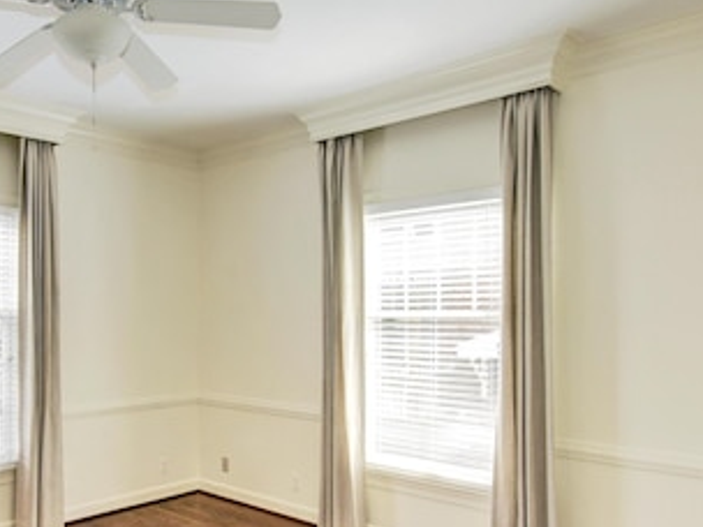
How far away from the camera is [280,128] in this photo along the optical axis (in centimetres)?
497

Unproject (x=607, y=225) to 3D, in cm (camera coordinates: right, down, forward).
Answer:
(120, -17, 373)

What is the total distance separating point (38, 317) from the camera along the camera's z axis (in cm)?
405

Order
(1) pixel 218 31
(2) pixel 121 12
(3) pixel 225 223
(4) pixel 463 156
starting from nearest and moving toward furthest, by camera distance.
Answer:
1. (2) pixel 121 12
2. (1) pixel 218 31
3. (4) pixel 463 156
4. (3) pixel 225 223

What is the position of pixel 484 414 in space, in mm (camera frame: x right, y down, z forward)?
(714, 870, 4028)

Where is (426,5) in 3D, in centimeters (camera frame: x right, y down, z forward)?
(29, -112, 326)

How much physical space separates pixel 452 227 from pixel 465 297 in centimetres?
42

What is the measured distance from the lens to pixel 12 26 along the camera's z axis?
299 cm

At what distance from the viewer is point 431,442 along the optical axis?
4191 mm

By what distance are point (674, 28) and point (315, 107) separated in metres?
1.91

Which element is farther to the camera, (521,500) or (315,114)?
(315,114)

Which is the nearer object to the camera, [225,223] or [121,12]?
[121,12]

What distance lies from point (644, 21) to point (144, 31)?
231 centimetres

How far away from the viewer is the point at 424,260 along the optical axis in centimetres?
432

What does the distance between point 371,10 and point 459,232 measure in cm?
146

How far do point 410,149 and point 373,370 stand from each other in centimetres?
140

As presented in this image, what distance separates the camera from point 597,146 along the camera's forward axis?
378 centimetres

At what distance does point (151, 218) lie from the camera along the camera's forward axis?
510 centimetres

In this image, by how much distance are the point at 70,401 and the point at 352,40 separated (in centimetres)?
294

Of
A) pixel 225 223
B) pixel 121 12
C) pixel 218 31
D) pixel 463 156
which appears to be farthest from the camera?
pixel 225 223

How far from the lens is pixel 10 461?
3.93 m

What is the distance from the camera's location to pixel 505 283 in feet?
12.5

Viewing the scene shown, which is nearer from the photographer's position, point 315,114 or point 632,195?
point 632,195
